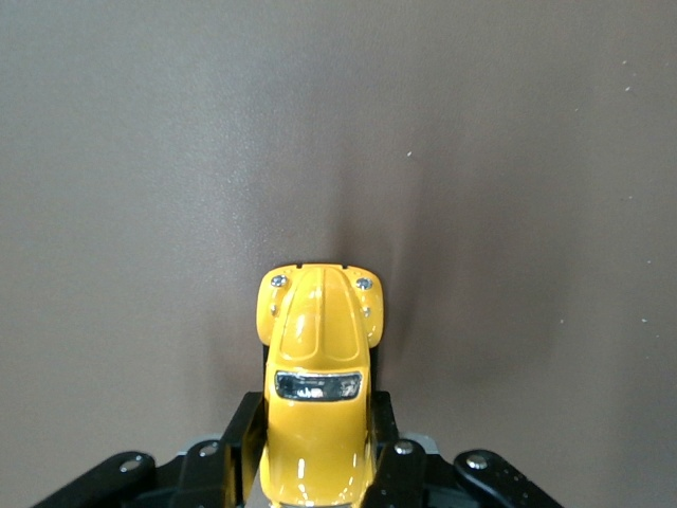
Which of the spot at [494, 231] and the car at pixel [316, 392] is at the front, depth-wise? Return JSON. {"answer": "car at pixel [316, 392]"}
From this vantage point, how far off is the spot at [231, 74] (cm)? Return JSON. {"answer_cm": 15.0}
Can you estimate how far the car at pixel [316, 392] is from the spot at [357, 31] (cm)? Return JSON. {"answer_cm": 12.7}
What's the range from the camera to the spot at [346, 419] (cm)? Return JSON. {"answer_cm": 13.1}
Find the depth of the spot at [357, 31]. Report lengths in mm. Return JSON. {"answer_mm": 148}
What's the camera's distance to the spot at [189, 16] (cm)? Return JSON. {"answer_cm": 14.7}
